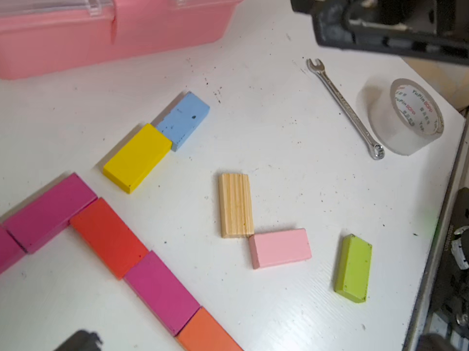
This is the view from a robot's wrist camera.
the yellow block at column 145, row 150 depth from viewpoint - 0.30 m
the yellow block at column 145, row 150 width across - 0.03 m
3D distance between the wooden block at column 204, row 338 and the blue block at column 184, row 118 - 0.19 m
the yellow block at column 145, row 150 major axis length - 0.06 m
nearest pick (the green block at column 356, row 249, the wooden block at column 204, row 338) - the wooden block
